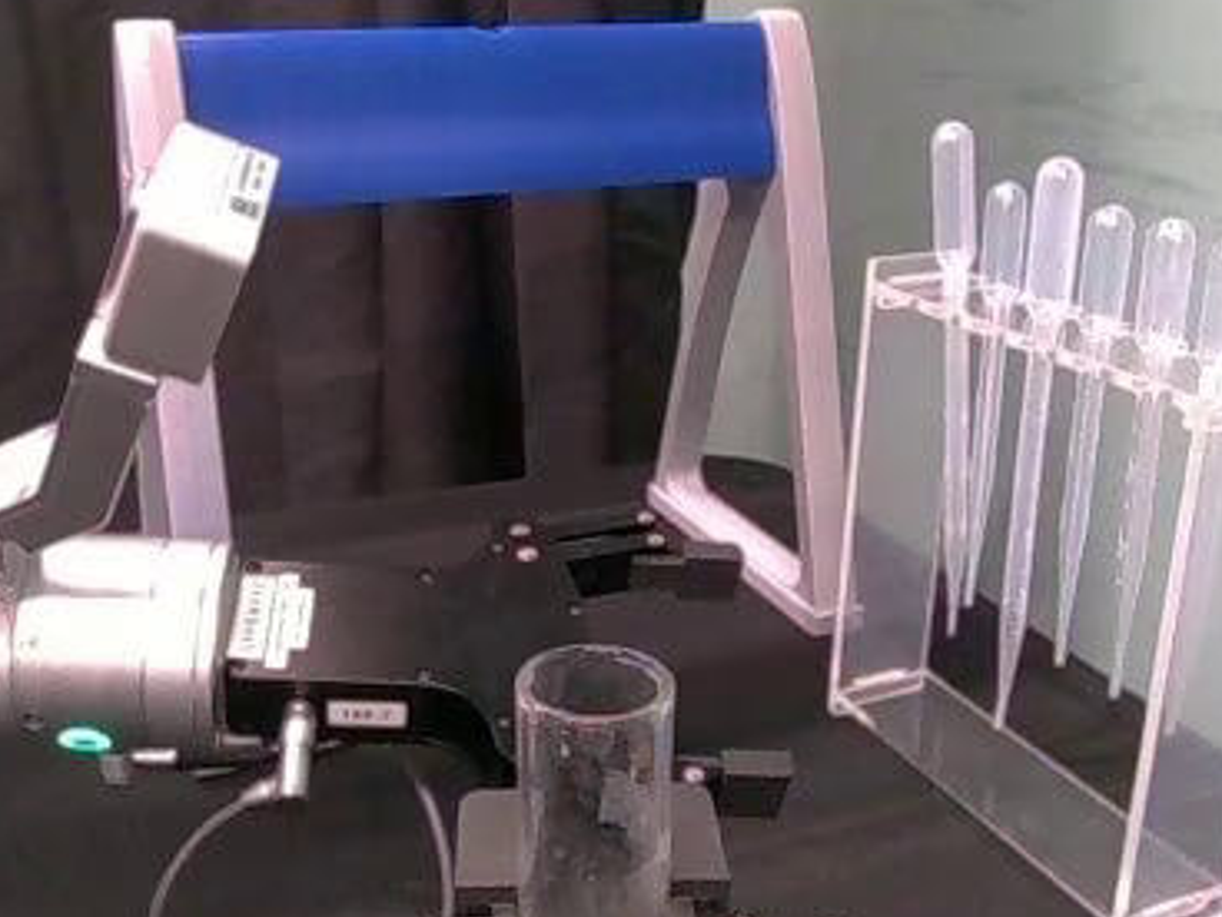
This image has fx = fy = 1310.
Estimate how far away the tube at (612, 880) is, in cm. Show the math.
Actual size ≈ 1.7 cm
Endpoints: (521, 882), (673, 880)
Size in the image = √((673 - 521)² + (882 - 880)²) = 152 px
Distance from the camera = focal length · actual size / size in the image = 1310 · 1.7 / 152 = 14.7 cm
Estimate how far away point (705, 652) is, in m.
0.585
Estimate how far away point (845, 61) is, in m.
1.164
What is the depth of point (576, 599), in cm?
36.8
